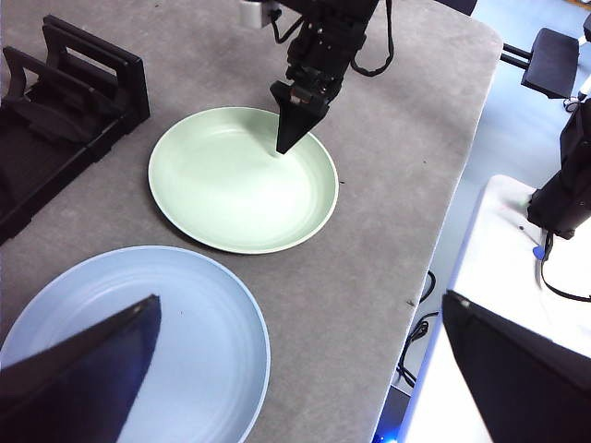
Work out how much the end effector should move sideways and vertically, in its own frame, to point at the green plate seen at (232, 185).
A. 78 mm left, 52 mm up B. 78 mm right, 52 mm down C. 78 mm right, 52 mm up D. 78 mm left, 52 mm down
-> D. 78 mm left, 52 mm down
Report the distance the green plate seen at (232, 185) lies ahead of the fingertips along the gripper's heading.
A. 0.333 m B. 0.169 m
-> A. 0.333 m
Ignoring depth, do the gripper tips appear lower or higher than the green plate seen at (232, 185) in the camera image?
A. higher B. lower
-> B. lower
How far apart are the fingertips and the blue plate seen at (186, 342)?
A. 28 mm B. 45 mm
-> B. 45 mm
